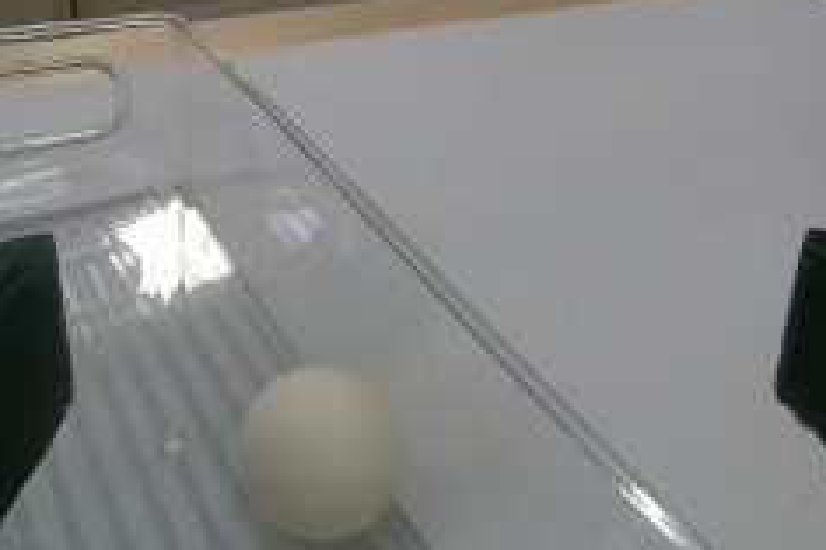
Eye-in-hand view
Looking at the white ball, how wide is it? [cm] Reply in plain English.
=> I'd say 3.8 cm.
